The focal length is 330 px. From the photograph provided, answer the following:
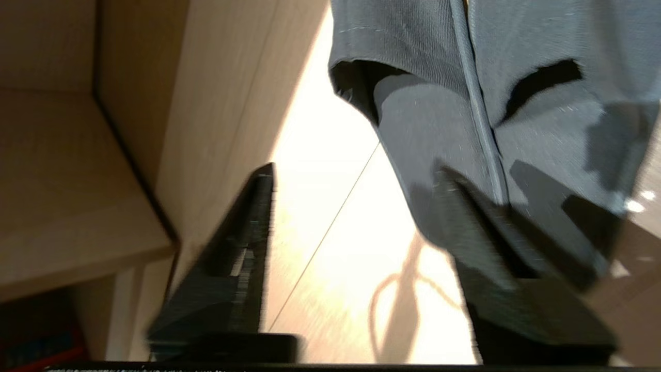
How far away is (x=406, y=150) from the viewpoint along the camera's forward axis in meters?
0.247

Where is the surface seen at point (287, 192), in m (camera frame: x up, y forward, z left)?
(-0.007, 0.392, 0.054)

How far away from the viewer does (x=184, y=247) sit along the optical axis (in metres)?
0.614

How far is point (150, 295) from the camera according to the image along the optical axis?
0.663m

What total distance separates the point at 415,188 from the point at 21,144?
74.7 centimetres

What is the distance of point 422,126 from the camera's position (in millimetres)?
239

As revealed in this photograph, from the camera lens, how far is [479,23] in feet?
0.686

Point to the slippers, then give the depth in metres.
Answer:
(465, 104), 0.223 metres

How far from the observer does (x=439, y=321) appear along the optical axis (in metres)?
0.278

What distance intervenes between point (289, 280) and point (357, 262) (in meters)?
0.116

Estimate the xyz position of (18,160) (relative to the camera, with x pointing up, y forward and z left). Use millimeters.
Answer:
(47, 588, 561)

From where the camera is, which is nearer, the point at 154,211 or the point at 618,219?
the point at 618,219

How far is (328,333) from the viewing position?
1.227 feet

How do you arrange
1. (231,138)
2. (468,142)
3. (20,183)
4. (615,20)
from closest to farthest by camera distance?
(615,20)
(468,142)
(231,138)
(20,183)

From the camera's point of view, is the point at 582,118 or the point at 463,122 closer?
the point at 582,118

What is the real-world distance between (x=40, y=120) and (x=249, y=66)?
1.877 ft

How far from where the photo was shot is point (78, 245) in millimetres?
515

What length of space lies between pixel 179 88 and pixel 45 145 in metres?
0.329
